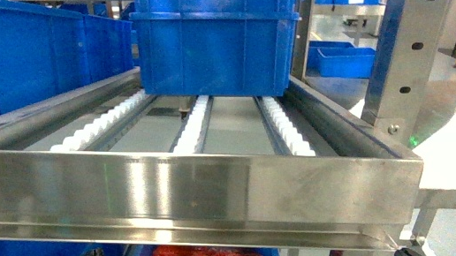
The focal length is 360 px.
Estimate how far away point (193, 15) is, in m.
0.716
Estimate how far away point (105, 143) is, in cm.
53.4
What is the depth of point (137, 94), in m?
0.800
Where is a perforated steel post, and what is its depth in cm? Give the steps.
Location: (400, 48)
Opposite edges: (380, 34), (436, 52)
Apparent size = sqrt((436 - 380)^2 + (52 - 34)^2) = 59 px
Actual size ≈ 6.4 cm
Depth = focal length * actual size / apparent size = 360 * 6.4 / 59 = 39.1 cm
